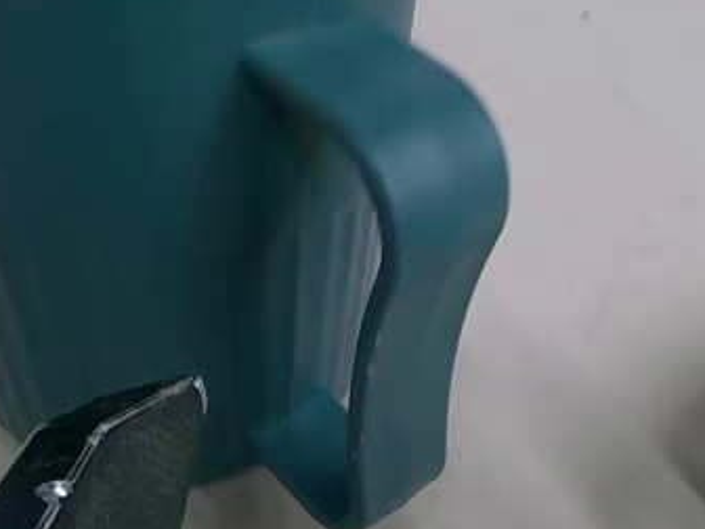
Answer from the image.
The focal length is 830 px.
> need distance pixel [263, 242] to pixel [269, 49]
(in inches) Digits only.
1.0
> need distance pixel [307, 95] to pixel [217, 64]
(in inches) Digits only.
0.4
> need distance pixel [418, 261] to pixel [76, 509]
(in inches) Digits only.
1.5
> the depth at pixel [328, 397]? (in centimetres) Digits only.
13.3
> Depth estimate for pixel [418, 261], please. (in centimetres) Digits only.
8.4
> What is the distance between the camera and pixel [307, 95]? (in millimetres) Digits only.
85
